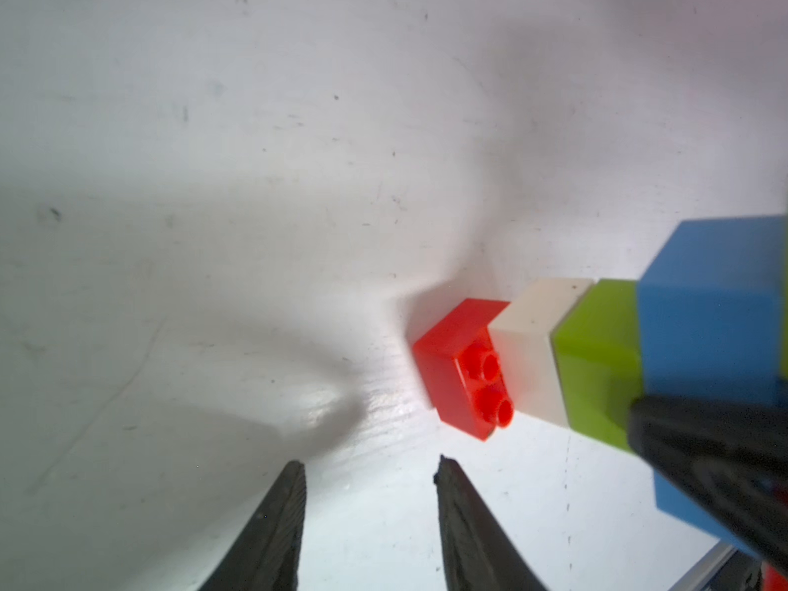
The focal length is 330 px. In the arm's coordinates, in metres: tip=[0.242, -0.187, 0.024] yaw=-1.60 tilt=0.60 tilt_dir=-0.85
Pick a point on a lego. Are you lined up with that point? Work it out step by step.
Lego: pixel (454, 353)
Going straight down, the gripper lands at: (353, 448)
Gap right in the picture ≈ 0.024 m
Gap up in the picture ≈ 0.032 m
Picture right, in the arm's axes = (cos(yaw), sin(yaw)) = (cos(-1.60), sin(-1.60)) = (-0.029, -1.000)
Picture up, in the arm's axes = (-sin(yaw), cos(yaw)) = (1.000, -0.029)
Move = gap right × picture right + gap up × picture up = 0.024 × (-0.029, -1.000) + 0.032 × (1.000, -0.029) = (0.031, -0.025) m
New position = tip + move = (0.242, -0.187) + (0.031, -0.025) = (0.273, -0.212) m
Distance to move = √(0.031² + (-0.025)²) = 0.040 m
Lined up (within 0.02 m)? 0.040 ≥ 0.02, so no
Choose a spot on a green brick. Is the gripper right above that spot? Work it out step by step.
Green brick: pixel (596, 347)
Going straight down, the gripper lands at: (353, 448)
Gap right in the picture ≈ 0.045 m
Gap up in the picture ≈ 0.037 m
Picture right, in the arm's axes = (cos(yaw), sin(yaw)) = (cos(-1.60), sin(-1.60)) = (-0.029, -1.000)
Picture up, in the arm's axes = (-sin(yaw), cos(yaw)) = (1.000, -0.029)
Move = gap right × picture right + gap up × picture up = 0.045 × (-0.029, -1.000) + 0.037 × (1.000, -0.029) = (0.036, -0.046) m
New position = tip + move = (0.242, -0.187) + (0.036, -0.046) = (0.278, -0.233) m
Distance to move = √(0.036² + (-0.046)²) = 0.058 m
Lined up (within 0.02 m)? 0.058 ≥ 0.02, so no
